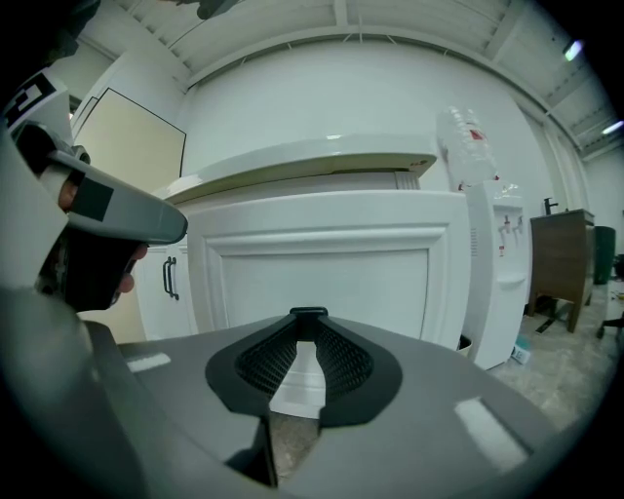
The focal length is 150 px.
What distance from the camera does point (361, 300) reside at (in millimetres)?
126

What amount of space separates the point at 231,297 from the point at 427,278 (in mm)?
197

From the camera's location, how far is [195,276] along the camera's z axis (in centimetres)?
13.9

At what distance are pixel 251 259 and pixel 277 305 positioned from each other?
50mm

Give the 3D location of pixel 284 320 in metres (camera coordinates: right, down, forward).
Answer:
(-0.020, 0.053, 0.099)

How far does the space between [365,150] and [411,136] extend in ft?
0.31

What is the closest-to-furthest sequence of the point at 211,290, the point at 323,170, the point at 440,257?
the point at 440,257, the point at 211,290, the point at 323,170

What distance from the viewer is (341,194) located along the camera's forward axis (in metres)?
0.12

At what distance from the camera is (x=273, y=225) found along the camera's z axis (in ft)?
0.41

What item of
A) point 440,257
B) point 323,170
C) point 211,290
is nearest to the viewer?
point 440,257

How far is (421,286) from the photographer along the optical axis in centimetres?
12.1

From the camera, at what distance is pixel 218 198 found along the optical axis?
1.017 ft

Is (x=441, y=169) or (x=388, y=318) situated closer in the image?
(x=388, y=318)

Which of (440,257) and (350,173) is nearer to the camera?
(440,257)

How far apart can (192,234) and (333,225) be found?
15.3 centimetres

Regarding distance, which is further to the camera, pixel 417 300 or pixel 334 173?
pixel 334 173

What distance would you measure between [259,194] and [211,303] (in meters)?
0.23

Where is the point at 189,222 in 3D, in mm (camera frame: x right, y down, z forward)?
(-142, -28, 141)

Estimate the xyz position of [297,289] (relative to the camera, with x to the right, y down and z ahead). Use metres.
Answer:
(-0.013, 0.039, 0.130)

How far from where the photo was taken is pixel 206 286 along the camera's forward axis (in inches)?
5.40

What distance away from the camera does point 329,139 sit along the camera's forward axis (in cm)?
21.8

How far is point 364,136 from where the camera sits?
20.7 cm

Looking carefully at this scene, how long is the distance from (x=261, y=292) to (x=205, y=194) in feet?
1.08
